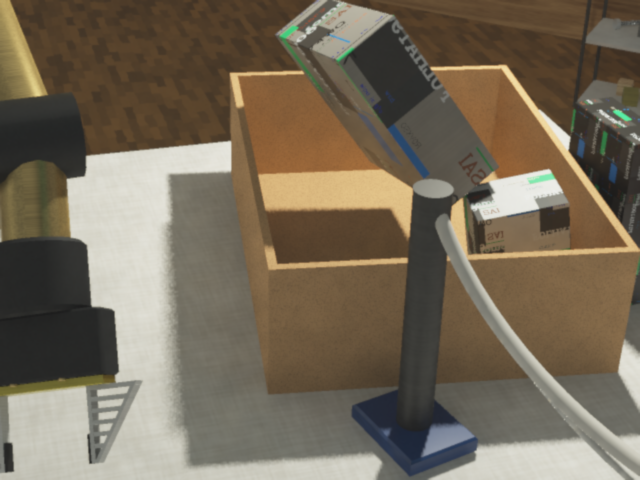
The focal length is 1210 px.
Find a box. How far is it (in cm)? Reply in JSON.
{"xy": [517, 215], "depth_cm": 101.5}
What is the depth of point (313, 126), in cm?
131.3
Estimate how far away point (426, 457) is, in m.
0.91
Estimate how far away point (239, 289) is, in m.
1.13
